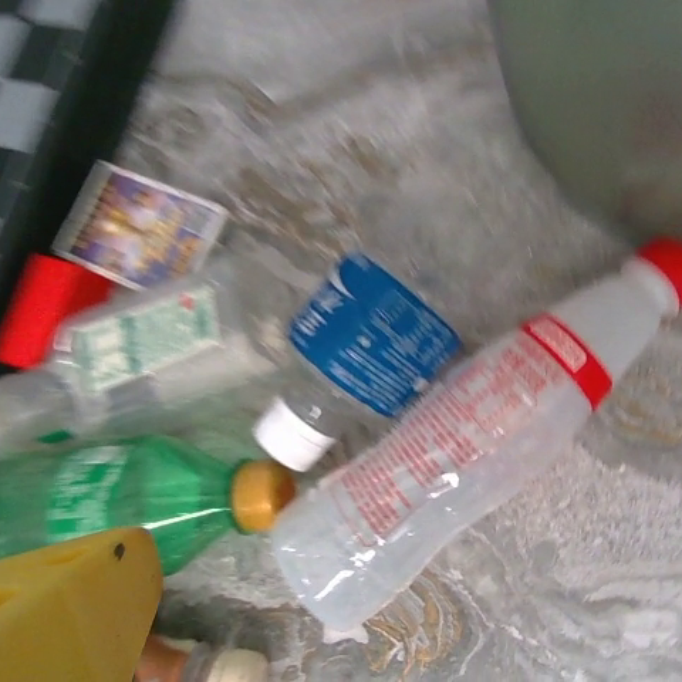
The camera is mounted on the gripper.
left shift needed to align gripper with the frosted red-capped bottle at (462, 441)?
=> no
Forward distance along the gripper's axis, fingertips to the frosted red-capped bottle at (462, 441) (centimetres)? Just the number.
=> 9.9
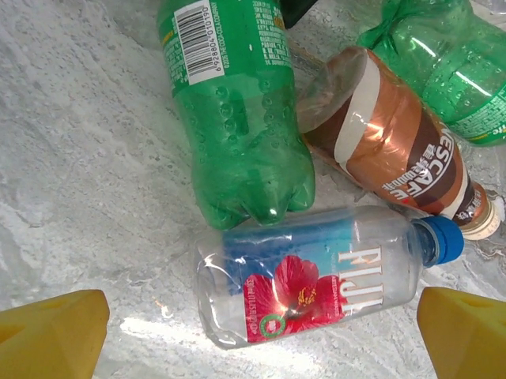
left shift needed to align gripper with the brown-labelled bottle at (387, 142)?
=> no
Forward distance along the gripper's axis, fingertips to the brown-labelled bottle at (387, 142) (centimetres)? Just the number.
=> 7.9
